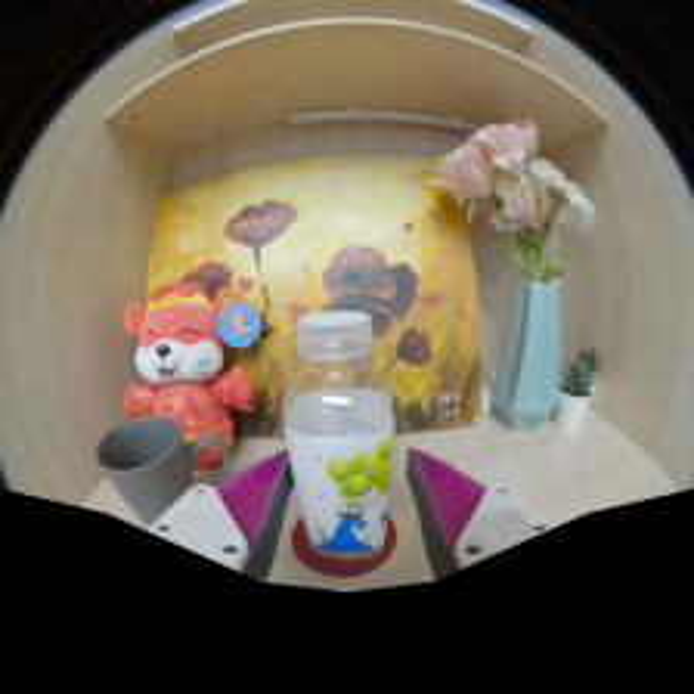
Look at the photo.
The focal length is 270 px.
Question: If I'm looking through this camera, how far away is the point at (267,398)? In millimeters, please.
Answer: Roughly 337 mm.

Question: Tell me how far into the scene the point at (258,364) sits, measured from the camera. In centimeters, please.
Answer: Roughly 33.6 cm from the viewpoint.

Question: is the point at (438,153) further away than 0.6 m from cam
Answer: no

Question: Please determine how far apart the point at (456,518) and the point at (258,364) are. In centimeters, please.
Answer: Roughly 30.1 cm.

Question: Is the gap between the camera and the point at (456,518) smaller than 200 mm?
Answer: yes

